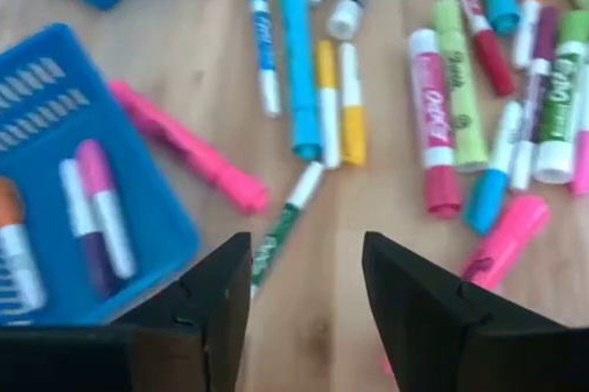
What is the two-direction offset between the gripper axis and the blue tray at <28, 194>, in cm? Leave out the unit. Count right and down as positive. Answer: (-16.1, 2.7)
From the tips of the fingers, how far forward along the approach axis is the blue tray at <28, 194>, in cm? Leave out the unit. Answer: 11.6
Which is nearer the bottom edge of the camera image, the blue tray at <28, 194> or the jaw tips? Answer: the jaw tips
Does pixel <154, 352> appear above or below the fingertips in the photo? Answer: below
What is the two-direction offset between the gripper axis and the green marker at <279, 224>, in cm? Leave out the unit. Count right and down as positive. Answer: (-0.8, 3.6)
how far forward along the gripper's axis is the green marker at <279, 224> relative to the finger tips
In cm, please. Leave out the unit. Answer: 9.2
